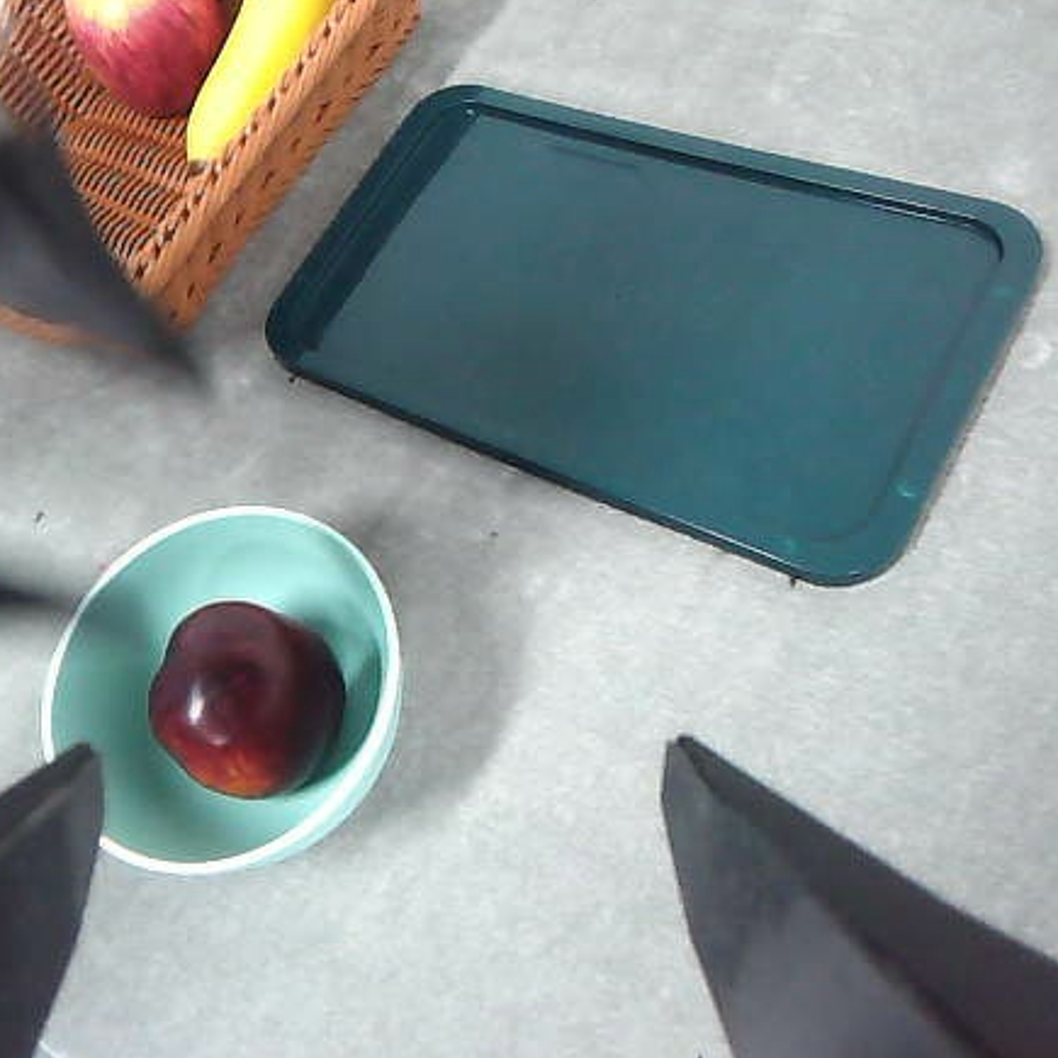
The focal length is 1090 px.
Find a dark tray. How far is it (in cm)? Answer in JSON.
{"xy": [738, 344], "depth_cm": 40.6}
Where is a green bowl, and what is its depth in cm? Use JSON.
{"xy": [273, 558], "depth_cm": 39.6}
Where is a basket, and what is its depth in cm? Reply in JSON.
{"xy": [171, 222], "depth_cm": 43.7}
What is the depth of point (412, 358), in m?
0.446
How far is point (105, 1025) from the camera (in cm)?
35.9
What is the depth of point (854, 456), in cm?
37.3
